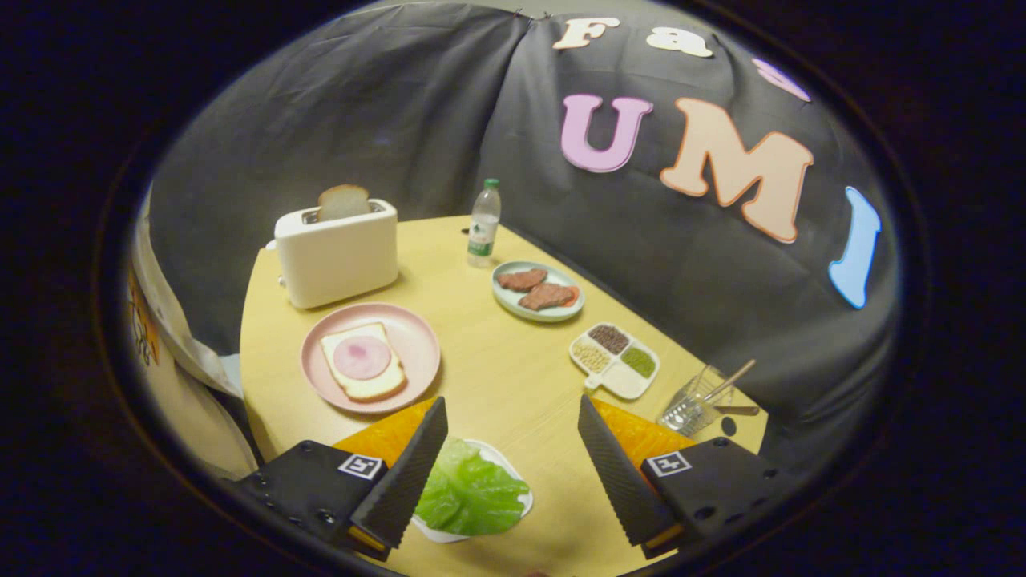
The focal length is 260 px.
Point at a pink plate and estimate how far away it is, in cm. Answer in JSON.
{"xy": [411, 335], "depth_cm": 37.4}
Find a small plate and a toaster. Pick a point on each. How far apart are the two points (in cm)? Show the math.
Small plate: at (557, 313), depth: about 51.1 cm
Toaster: at (337, 253), depth: about 33.8 cm
Gap across the image: about 38.2 cm
Depth gap = 51.1 - 33.8 = 17.3 cm
Total distance = sqrt(gap across the image^2 + depth gap^2) = sqrt(38.2^2 + 17.3^2) = 41.9 cm
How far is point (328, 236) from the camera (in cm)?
31.0
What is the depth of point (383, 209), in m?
0.40
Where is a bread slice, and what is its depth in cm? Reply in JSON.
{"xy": [379, 387], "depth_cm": 27.5}
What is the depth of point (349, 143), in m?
0.58
